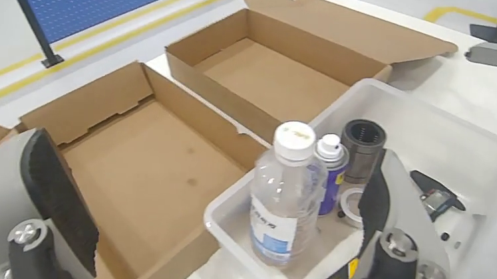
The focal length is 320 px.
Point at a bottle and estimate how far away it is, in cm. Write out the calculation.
Pixel: (283, 201)
Edges: (250, 184), (320, 203)
Apparent size = √((320 - 250)² + (203 - 184)²) = 73 px
Real size ≈ 6.1 cm
Distance = focal length × real size / apparent size = 320 × 6.1 / 73 = 26.7 cm
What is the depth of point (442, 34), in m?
0.657
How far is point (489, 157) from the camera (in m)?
0.344
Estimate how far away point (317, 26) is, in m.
0.614
